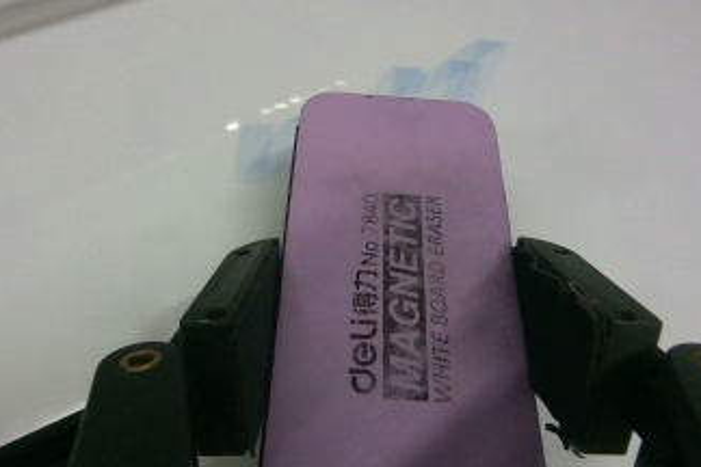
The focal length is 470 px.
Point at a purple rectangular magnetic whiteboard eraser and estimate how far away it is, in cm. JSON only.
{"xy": [401, 439], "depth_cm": 7.6}
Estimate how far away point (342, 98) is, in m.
0.111
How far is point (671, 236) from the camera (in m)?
0.147
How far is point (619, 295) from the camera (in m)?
0.074
